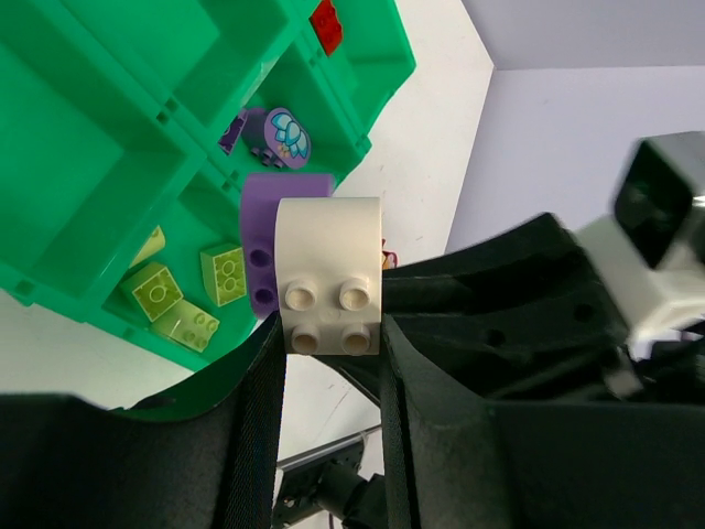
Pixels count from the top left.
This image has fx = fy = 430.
line length the cream rounded brick at x=328, y=277 to the red brick at x=325, y=24: 357 mm.
the point at x=431, y=408 distance from the point at x=351, y=240: 61 mm.
closer to camera (the cream rounded brick at x=328, y=277 vs the red brick at x=325, y=24): The cream rounded brick.
the point at x=151, y=276 → the point at x=522, y=38 length: 709 mm.
